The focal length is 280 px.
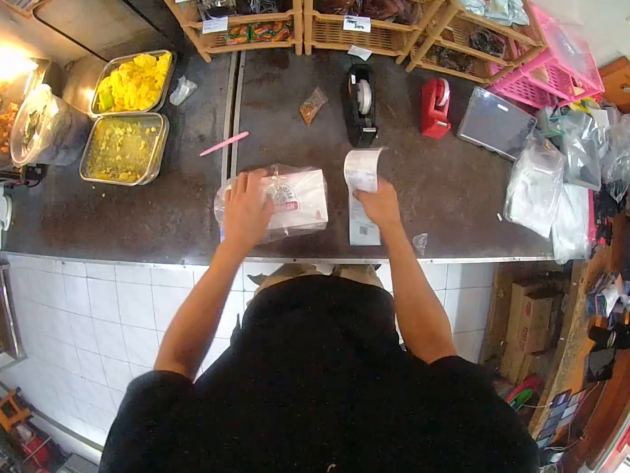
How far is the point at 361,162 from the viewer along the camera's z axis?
1.858ft

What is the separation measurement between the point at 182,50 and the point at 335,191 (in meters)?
0.647

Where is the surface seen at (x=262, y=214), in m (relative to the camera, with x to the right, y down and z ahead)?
(-0.100, -0.043, 0.527)

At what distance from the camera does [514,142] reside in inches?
26.55

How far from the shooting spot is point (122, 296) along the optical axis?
1.481 meters

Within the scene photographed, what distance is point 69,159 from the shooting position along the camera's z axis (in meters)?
0.611

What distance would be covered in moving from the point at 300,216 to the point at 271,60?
48.4cm

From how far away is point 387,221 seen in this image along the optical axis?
52.9 cm

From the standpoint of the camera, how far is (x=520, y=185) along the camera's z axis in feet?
2.295

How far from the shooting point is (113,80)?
589mm

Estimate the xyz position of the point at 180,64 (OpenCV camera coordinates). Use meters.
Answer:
(-0.397, -0.517, 0.641)

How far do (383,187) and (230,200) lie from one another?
0.303m

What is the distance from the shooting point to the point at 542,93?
0.700 m

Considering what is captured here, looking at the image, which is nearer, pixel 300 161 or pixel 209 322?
pixel 209 322

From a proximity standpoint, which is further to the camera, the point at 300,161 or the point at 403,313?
the point at 300,161

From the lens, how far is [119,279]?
1.473 meters

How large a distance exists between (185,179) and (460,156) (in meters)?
0.777

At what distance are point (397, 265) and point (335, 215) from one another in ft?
0.828

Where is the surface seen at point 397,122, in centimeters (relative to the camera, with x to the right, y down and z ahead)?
(22.7, -31.0, 69.3)

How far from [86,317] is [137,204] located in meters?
1.511
